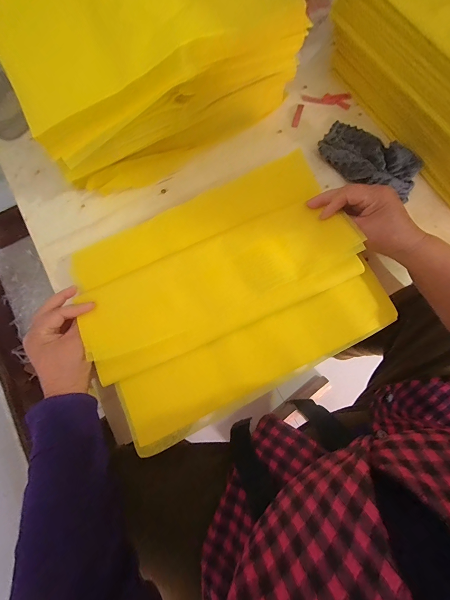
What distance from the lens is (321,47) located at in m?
0.444

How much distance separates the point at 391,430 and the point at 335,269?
0.625 ft

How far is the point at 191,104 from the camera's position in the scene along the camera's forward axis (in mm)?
365

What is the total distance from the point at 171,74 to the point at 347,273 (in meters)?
0.314

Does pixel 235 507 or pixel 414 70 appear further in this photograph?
pixel 414 70

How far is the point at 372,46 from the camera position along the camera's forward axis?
0.361 m

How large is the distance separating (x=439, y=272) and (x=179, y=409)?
1.124ft

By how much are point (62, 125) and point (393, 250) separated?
40.8cm

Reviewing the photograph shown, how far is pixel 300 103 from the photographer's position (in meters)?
0.451

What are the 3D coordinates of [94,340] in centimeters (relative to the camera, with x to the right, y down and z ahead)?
(-15.6, 4.9, 31.7)

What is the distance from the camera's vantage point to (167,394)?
0.328m

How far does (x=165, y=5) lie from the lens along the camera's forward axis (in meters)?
0.306

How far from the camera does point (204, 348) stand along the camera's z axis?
33.5 cm

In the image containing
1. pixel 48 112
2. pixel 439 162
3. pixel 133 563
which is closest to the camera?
pixel 133 563

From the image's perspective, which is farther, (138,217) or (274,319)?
(138,217)

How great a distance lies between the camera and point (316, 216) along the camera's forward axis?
0.350 m

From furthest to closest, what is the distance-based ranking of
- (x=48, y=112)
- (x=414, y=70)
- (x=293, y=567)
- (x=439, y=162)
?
1. (x=439, y=162)
2. (x=414, y=70)
3. (x=48, y=112)
4. (x=293, y=567)

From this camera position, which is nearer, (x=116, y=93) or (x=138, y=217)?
(x=116, y=93)

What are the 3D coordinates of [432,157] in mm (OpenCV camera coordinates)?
(304, -209, 388)

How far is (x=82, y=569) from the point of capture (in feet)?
0.788

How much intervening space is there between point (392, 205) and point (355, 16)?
28.0cm

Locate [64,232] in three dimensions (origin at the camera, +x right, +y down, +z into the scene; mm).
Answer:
(-252, -107, 415)

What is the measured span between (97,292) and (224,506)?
304mm
